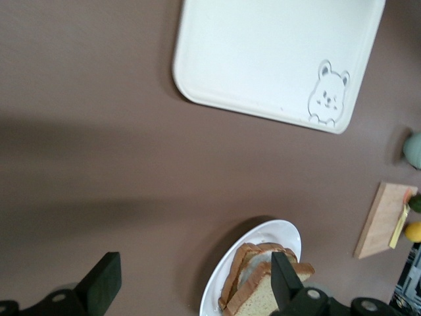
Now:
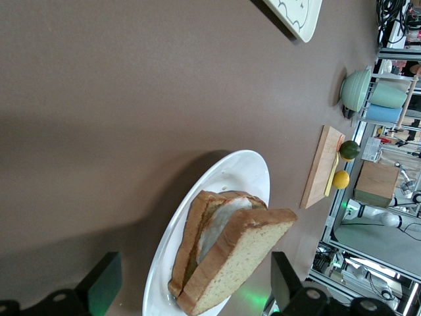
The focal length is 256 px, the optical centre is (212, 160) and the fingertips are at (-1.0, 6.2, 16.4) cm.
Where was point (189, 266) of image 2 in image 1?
[231, 291]
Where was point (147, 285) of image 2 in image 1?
[203, 296]
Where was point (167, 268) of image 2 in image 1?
[218, 289]
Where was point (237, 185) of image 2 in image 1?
[273, 239]
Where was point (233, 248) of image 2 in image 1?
[257, 285]
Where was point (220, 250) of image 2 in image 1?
[249, 285]
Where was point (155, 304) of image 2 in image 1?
[207, 311]
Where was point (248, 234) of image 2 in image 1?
[268, 278]
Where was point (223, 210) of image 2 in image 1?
[257, 258]
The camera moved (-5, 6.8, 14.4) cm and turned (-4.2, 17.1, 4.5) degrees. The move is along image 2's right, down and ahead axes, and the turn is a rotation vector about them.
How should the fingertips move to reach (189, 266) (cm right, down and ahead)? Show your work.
Same point in image 1: (231, 291)
Lens distortion: small
With the camera's turn undone = (231, 291) rotated by (4.2, -17.1, -4.5) degrees = (164, 271)
Disparity in x = 164 - 189 = -25 px
Pixels from centre = 164 - 212 = -48 px
Depth = (focal length * move right - pixels from centre * move ahead) / disparity = (256 * (-5) - (-48) * 14.4) / (-25) = (-1280 - (-691.2)) / (-25) = -588.8 / (-25) = 23.6 cm
Right of the camera = (x - centre x) * depth / focal length = (189 - 212) * 23.6 / 256 = -2.1 cm
Down from the camera = (y - centre y) * depth / focal length = (266 - 160) * 23.6 / 256 = 9.8 cm
Offset = (right, down, depth) - fingertips = (-2.1, 9.8, 23.6) - (-1.0, 6.2, 16.4) = (-1.1, 3.6, 7.2) cm
Would the fingertips close on that exact spot? no
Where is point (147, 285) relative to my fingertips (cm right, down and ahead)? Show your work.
Same point in image 1: (203, 296)
Lens distortion: small
With the camera's turn undone = (203, 296) rotated by (4.2, -17.1, -4.5) degrees = (136, 282)
Disparity in x = 136 - 147 = -11 px
Pixels from centre = 136 - 212 = -76 px
Depth = (focal length * move right - pixels from centre * move ahead) / disparity = (256 * (-5) - (-76) * 14.4) / (-11) = (-1280 - (-1094.4)) / (-11) = -185.6 / (-11) = 16.9 cm
Right of the camera = (x - centre x) * depth / focal length = (147 - 212) * 16.9 / 256 = -4.3 cm
Down from the camera = (y - centre y) * depth / focal length = (285 - 160) * 16.9 / 256 = 8.3 cm
Offset = (right, down, depth) - fingertips = (-4.3, 8.3, 16.9) - (-1.0, 6.2, 16.4) = (-3.3, 2.1, 0.5) cm
Would the fingertips close on that exact spot? no
